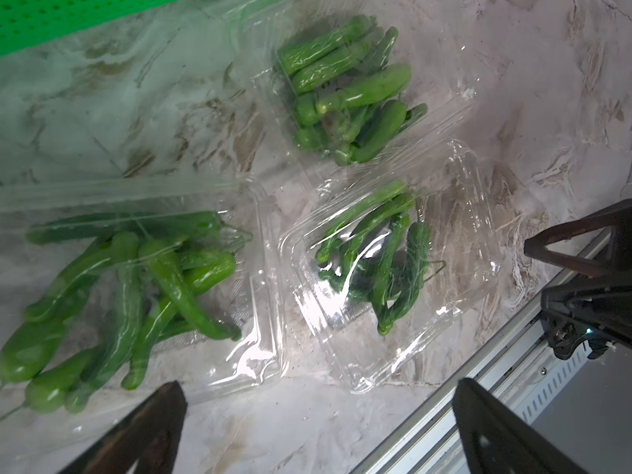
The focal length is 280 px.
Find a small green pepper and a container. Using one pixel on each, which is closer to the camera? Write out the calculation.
Small green pepper: at (299, 57), depth ≈ 21.6 cm
Container: at (438, 172), depth ≈ 29.7 cm
Compare the depths: 21.6 < 29.7
Closer to the camera: small green pepper
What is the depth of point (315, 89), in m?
0.210
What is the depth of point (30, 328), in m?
0.163
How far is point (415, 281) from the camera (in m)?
0.258
